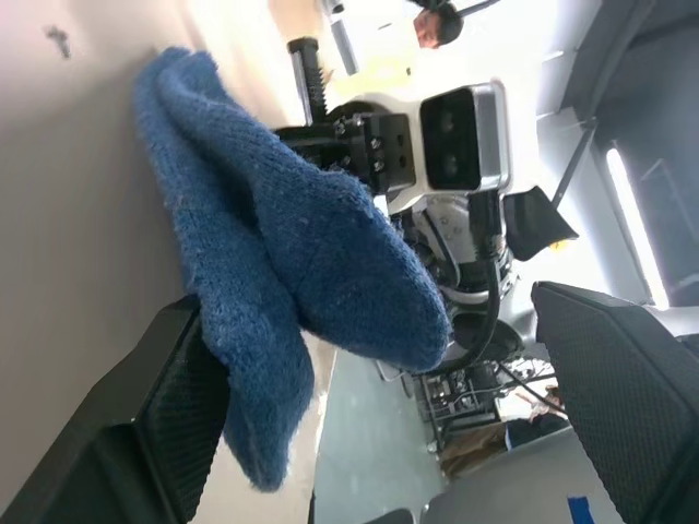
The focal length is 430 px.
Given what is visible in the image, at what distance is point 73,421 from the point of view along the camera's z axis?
5.8cm

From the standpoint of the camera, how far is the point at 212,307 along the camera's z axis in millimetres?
77

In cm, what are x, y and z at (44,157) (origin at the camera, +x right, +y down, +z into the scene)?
(-7.4, -2.6, 10.3)

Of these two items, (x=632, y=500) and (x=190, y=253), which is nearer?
(x=632, y=500)

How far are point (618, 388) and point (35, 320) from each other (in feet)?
0.365

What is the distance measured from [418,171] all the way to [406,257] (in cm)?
12.3

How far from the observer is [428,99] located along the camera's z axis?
0.608 ft

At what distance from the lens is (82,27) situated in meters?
0.129

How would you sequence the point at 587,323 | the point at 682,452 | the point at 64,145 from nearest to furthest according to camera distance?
the point at 682,452, the point at 587,323, the point at 64,145

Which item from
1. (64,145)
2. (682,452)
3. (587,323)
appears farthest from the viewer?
(64,145)

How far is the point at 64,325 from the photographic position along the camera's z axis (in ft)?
0.306

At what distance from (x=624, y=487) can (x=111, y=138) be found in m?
0.148

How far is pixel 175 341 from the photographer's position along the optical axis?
2.71 inches

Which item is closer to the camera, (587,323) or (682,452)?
(682,452)

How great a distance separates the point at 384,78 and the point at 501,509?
1.493ft

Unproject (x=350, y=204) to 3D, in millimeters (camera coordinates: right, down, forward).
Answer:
(0, -11, 84)

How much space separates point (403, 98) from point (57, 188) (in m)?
0.152

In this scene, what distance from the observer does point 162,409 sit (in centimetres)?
6.1

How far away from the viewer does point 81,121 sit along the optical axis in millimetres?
117

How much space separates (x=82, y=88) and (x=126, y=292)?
62mm

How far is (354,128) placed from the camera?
0.195 meters

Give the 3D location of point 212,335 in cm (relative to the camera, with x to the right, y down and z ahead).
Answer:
(-2.3, 1.3, 7.4)
